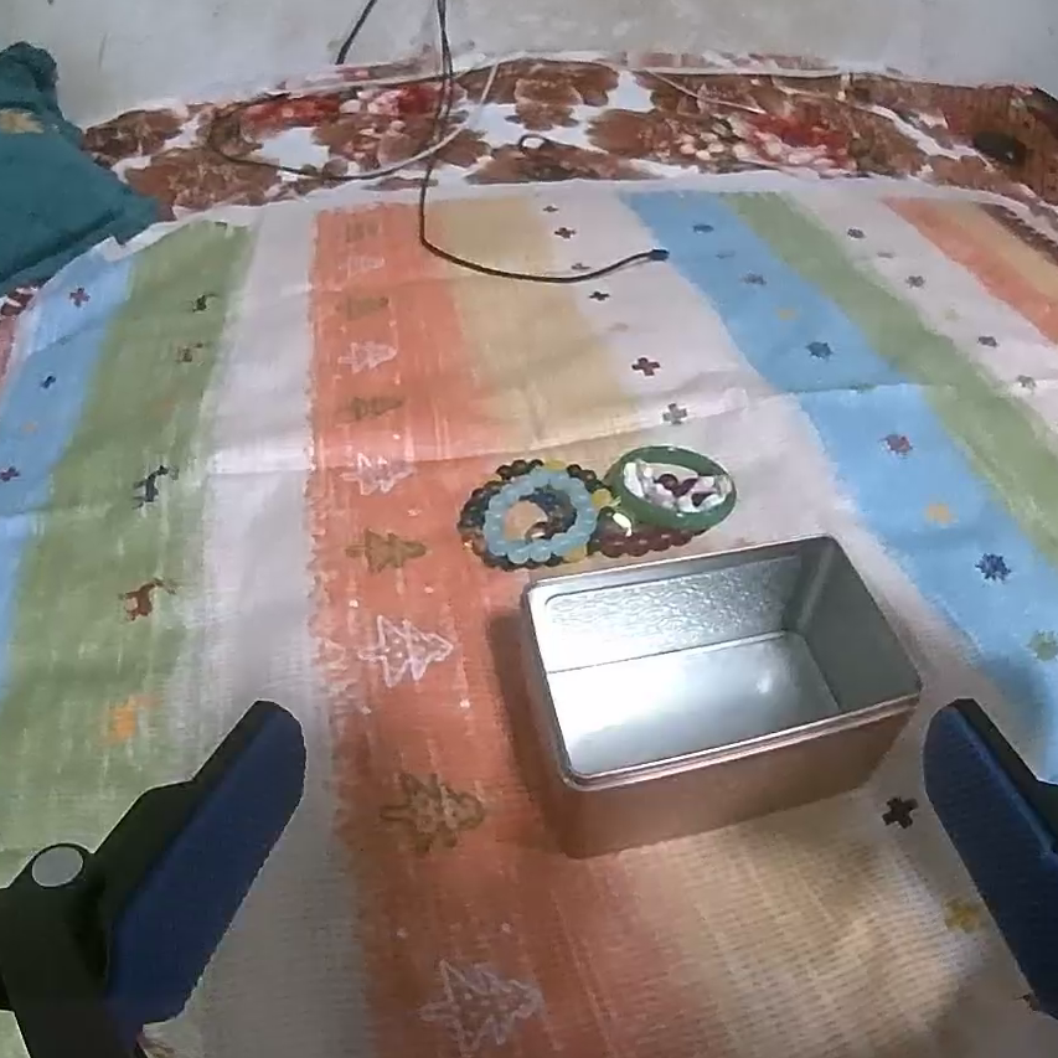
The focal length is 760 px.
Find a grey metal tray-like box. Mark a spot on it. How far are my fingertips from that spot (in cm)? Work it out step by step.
Where the fingertips would meet: at (612, 697), depth: about 13.1 cm
Grey metal tray-like box: at (708, 690), depth: about 33.6 cm
Forward = object depth - fingertip depth = 33.6 - 13.1 = 20.5 cm
Right of the fingertips: about 4.3 cm
Down from the fingertips: about 5.2 cm
Distance = sqrt(forward^2 + right^2 + down^2) = sqrt(20.5^2 + 4.3^2 + 5.2^2) = 21.6 cm
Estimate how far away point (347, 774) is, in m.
0.284
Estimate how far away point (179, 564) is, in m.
0.361
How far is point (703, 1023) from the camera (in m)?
0.221
